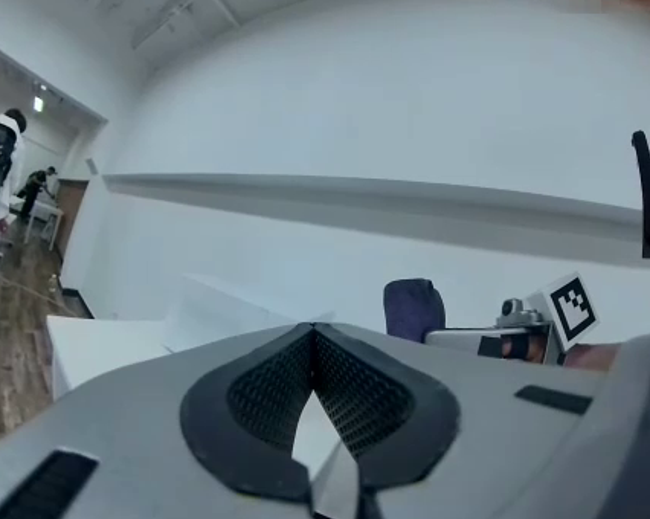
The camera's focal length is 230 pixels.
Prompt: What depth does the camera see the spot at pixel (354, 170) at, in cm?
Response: 79.0 cm

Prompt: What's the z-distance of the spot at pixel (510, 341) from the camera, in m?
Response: 0.196 m

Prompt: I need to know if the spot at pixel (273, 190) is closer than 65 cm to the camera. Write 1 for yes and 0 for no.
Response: 0

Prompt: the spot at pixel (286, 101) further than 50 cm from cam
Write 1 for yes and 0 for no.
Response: 1

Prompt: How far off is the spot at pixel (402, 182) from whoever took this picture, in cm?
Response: 74.1 cm

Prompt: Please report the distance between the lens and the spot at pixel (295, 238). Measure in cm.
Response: 103.1 cm

